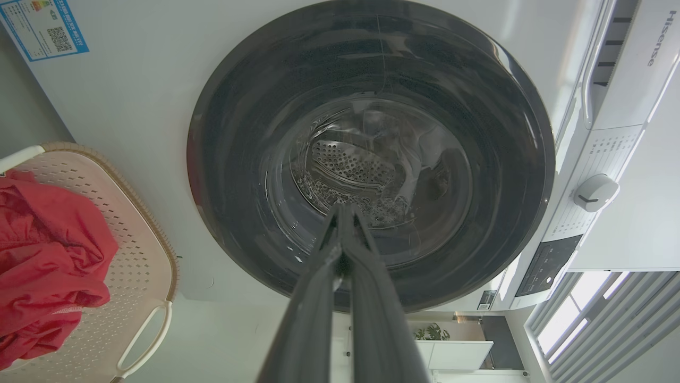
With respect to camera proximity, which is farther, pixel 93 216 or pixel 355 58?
pixel 93 216

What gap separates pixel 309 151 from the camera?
15.27 inches

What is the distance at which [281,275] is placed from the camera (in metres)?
0.474

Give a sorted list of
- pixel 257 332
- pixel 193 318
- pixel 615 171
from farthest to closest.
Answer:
pixel 257 332 > pixel 193 318 > pixel 615 171

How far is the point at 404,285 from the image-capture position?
464mm

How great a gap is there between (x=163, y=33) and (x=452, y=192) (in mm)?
417

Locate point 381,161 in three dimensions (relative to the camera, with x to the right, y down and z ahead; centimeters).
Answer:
(6.1, -6.2, 38.7)

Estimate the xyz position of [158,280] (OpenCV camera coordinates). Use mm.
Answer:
(-313, 132, 435)

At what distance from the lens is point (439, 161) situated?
35.7 centimetres

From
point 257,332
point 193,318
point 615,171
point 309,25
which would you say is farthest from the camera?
point 257,332

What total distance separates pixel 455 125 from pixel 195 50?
0.319 meters

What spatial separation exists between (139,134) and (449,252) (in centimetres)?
50.0

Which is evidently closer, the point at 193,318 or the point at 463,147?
the point at 463,147

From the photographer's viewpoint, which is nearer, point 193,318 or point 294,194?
point 294,194

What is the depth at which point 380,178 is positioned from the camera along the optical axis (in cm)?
40.3

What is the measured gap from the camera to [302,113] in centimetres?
33.4

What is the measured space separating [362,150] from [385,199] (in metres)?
0.093

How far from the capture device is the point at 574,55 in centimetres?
26.7

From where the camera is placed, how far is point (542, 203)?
1.063 feet

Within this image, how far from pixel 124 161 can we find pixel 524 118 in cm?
55.1

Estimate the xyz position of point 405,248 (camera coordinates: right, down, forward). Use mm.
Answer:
(111, 78, 450)

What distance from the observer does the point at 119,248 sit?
0.410 metres

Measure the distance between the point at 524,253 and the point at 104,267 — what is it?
2.172 ft
